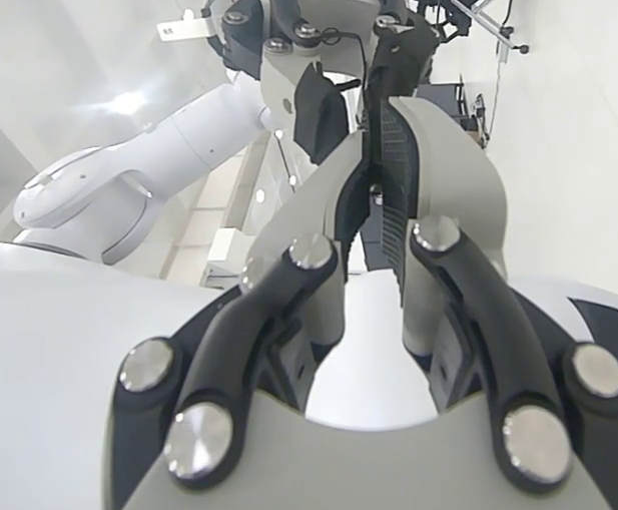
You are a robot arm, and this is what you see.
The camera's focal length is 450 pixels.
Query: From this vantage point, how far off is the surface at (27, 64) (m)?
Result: around 4.844m
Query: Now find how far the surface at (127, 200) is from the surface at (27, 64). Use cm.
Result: around 544.7cm
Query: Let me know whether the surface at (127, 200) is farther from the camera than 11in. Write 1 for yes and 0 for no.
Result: 1
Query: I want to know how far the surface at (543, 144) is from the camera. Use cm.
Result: around 246.4cm
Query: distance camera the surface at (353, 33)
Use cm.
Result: around 17.1cm
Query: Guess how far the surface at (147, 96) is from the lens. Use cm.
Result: around 625.0cm
